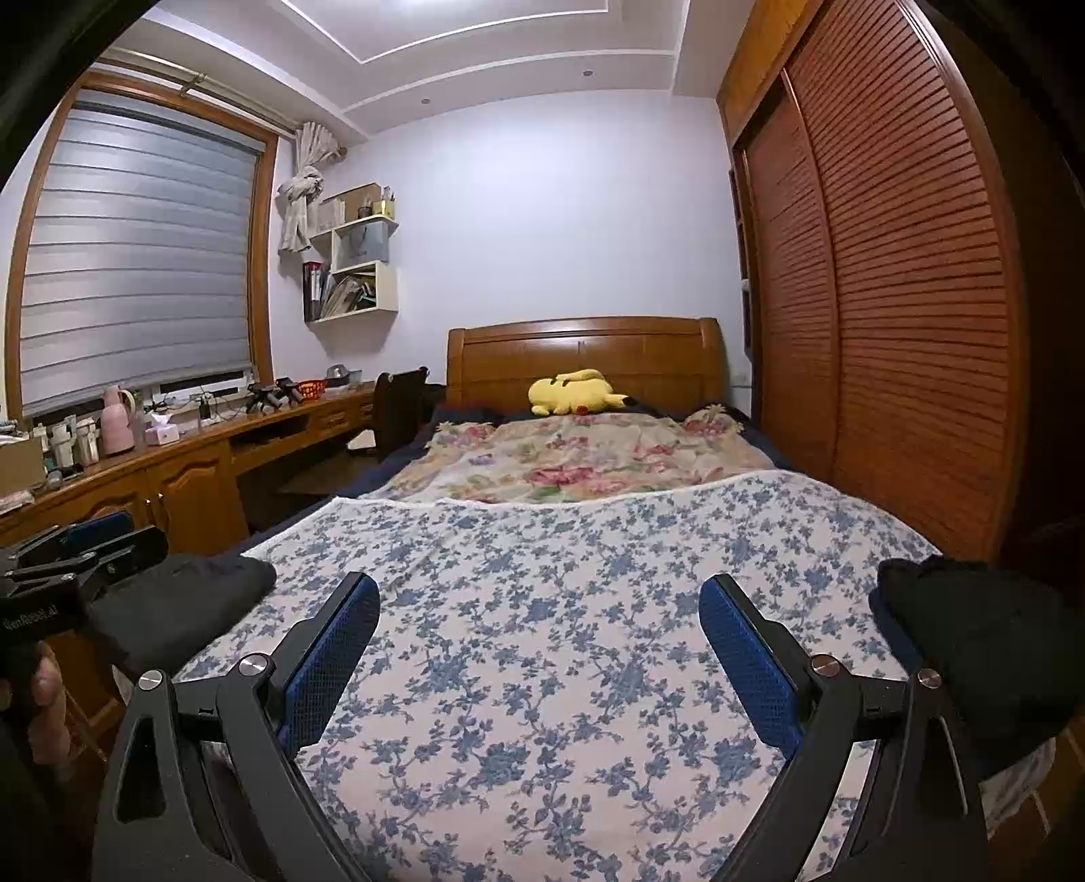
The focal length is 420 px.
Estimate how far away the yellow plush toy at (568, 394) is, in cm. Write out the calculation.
True size: about 36.8 cm
Endpoints: (529, 401), (611, 387)
Apparent size = sqrt((611 - 529)^2 + (401 - 387)^2) = 83 px
Distance from the camera = focal length * true size / apparent size = 420 * 36.8 / 83 = 186.2 cm
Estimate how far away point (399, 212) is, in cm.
203.2
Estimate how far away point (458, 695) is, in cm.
33.3
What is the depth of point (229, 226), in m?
1.40
